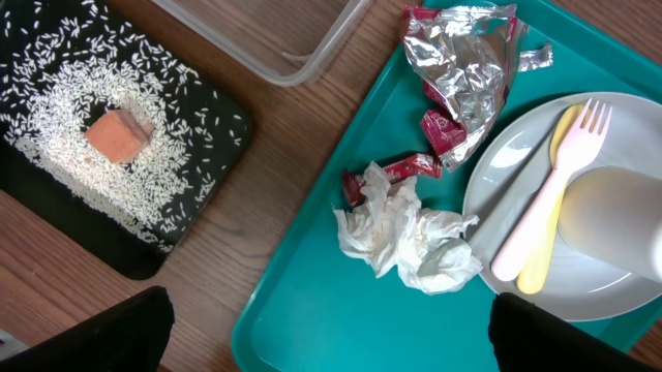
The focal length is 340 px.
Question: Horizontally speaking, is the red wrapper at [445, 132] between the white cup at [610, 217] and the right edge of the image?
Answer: no

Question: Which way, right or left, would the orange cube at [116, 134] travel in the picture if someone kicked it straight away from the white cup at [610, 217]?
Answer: left

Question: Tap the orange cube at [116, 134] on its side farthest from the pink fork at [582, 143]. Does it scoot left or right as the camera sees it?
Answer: right

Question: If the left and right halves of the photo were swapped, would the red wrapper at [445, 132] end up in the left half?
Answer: yes

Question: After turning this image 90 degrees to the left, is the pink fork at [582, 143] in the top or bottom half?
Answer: top

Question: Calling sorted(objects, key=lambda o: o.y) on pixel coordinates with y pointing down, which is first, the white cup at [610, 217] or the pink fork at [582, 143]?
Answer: the pink fork

